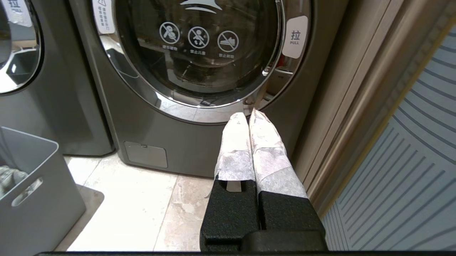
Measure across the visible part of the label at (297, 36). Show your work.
Actual size ≈ 5.2 cm
Endpoints: (285, 34), (305, 38)
Apparent size = √((305 - 285)² + (38 - 34)²) = 20 px
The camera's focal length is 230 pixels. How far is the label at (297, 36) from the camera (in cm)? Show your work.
Distance from the camera = focal length × actual size / apparent size = 230 × 5.2 / 20 = 59.8 cm
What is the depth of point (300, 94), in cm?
67.6
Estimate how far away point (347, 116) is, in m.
0.685
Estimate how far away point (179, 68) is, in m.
0.648
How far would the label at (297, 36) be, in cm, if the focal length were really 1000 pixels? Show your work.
Distance from the camera = focal length × actual size / apparent size = 1000 × 5.2 / 20 = 260.0 cm
